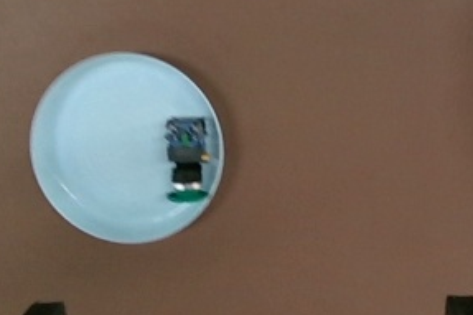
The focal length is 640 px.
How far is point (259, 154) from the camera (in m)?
0.621
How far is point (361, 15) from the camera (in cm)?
60.3
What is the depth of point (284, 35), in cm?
60.7
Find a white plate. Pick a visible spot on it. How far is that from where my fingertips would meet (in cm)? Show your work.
Where the fingertips would meet: at (260, 309), depth ≈ 16.4 cm
White plate: at (99, 139), depth ≈ 61.9 cm
Ahead = object depth − fingertip depth = 61.9 − 16.4 = 45.5 cm
Right of the fingertips ≈ -18.4 cm
Down from the fingertips ≈ 0.7 cm
Straight-line distance = √(ahead² + right² + down²) = √(45.5² + (-18.4)² + 0.7²) = 49.1 cm
